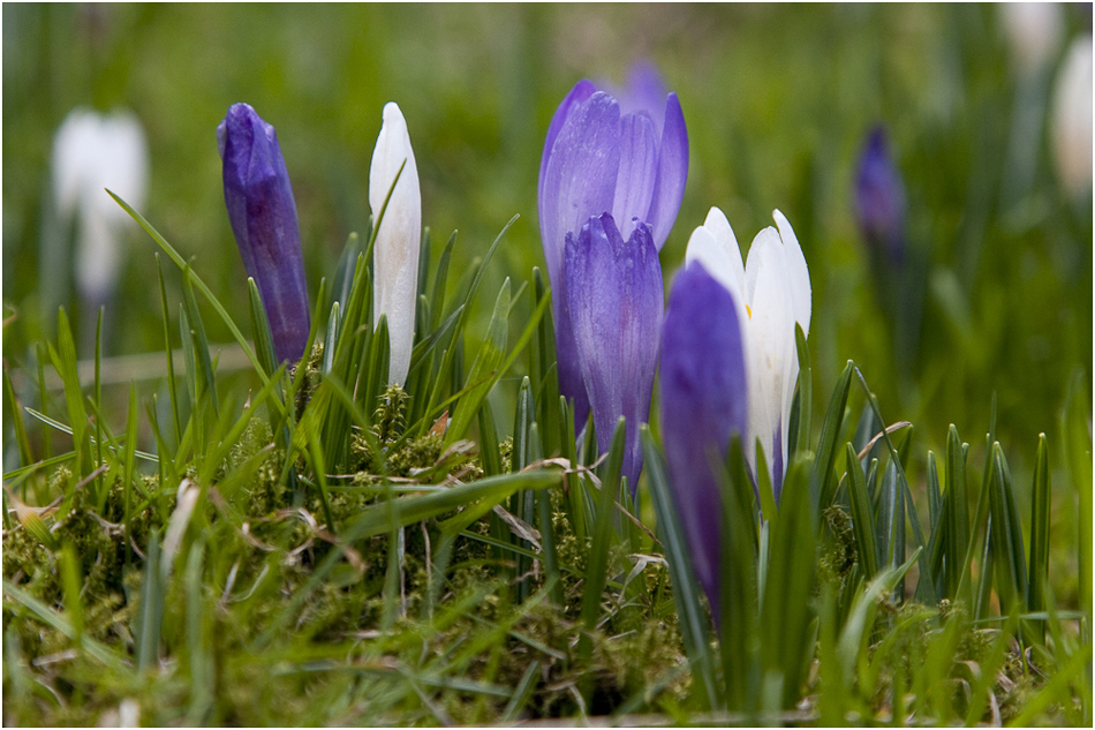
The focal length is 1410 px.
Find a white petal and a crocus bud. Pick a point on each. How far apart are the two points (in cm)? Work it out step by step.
White petal: at (397, 238), depth: about 20.7 cm
Crocus bud: at (608, 183), depth: about 20.2 cm
Gap in the image plane: about 3.2 cm
Depth gap = 20.7 - 20.2 = 0.5 cm
Total distance = sqrt(gap in the image plane^2 + depth gap^2) = sqrt(3.2^2 + 0.5^2) = 3.2 cm
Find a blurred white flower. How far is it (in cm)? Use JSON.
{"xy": [763, 323], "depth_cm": 19.1}
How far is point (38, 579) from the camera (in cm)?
19.3
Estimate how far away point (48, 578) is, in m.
0.20
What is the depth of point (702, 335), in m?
0.17
